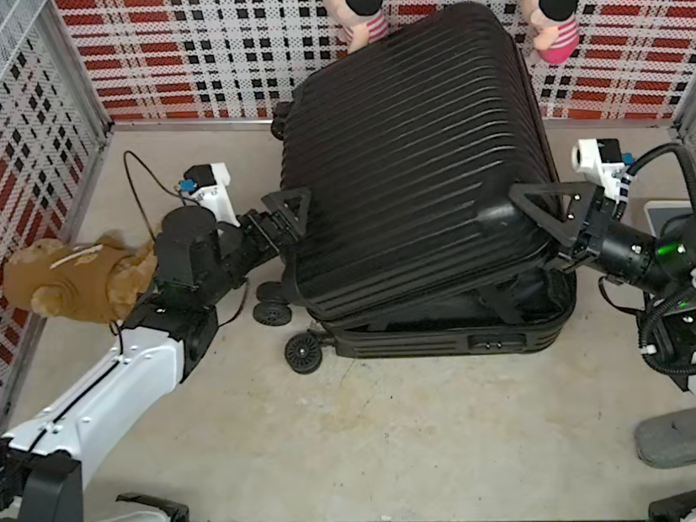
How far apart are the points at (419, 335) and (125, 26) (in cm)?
75.4
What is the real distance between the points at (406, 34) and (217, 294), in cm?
45.6
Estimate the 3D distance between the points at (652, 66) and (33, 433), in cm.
115.3
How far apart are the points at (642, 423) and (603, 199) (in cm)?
42.5
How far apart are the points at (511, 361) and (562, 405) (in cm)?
9.2
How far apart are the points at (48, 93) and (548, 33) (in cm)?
87.5
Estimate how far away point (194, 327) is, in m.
0.63
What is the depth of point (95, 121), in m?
1.24
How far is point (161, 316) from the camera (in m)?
0.64
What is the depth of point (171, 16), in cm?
109.1
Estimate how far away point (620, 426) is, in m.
0.87
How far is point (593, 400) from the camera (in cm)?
89.0
